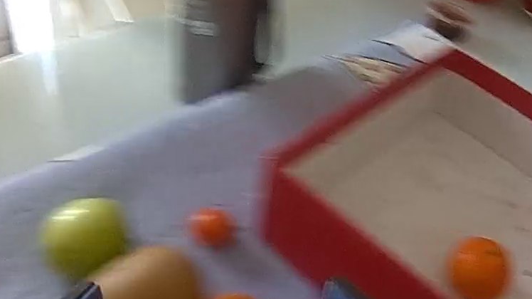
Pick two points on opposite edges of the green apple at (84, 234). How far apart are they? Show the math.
True size ≈ 5.1 cm
Endpoints: (46, 257), (122, 213)
Size in the image = √((122 − 46)² + (257 − 213)²) = 88 px
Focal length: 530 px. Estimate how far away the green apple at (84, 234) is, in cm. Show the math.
Distance from the camera = focal length × true size ÷ size in the image = 530 × 5.1 ÷ 88 = 30.7 cm
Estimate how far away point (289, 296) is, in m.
0.305
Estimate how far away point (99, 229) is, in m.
0.288
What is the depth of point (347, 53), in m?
0.476
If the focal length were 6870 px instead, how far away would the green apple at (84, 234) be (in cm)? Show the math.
Distance from the camera = focal length × true size ÷ size in the image = 6870 × 5.1 ÷ 88 = 398.1 cm
